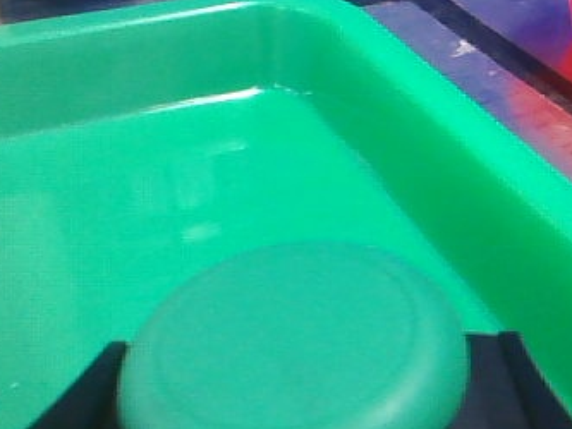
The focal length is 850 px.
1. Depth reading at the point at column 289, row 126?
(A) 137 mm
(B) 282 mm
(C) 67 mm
(B) 282 mm
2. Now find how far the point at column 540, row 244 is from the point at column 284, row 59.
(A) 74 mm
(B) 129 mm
(B) 129 mm
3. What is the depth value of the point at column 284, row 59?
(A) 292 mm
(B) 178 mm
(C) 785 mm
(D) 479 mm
(A) 292 mm
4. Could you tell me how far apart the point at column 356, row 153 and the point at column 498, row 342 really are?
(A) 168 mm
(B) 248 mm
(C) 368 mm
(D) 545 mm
(A) 168 mm
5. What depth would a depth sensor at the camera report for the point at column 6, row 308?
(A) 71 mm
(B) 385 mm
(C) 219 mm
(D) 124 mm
(C) 219 mm
